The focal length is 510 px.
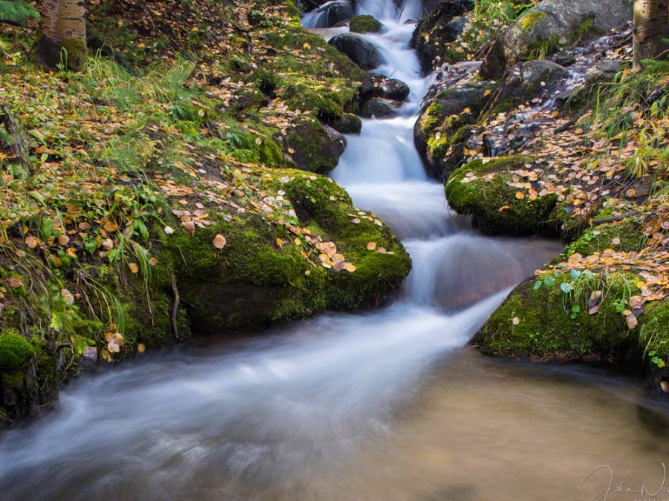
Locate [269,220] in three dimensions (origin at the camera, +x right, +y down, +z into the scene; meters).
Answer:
(-0.64, -0.30, 5.02)

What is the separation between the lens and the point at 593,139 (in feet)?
21.4

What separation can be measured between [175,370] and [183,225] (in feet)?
4.15

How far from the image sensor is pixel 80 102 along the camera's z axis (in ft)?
19.4

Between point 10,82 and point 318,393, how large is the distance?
5.09m

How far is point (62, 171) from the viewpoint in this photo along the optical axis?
442cm

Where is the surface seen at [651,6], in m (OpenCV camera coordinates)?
(3.92, -3.02, 6.38)

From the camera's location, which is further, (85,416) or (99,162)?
(99,162)

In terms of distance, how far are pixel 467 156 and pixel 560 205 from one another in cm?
220

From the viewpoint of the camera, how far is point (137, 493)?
275 cm

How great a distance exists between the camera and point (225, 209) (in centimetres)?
487

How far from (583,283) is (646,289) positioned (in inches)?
16.9

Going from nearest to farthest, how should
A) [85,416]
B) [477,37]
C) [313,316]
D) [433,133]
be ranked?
[85,416], [313,316], [433,133], [477,37]

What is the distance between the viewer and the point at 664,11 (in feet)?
20.8

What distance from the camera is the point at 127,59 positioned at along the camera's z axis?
818 centimetres

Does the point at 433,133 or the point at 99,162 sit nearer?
the point at 99,162

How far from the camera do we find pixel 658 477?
9.03 ft

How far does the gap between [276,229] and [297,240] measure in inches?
9.8

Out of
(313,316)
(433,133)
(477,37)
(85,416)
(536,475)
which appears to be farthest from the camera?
(477,37)

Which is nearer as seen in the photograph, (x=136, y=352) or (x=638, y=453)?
(x=638, y=453)

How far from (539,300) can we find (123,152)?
13.0ft

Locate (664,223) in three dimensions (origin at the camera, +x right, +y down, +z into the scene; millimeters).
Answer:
(2987, -250, 4680)

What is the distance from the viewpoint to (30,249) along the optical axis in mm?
3668
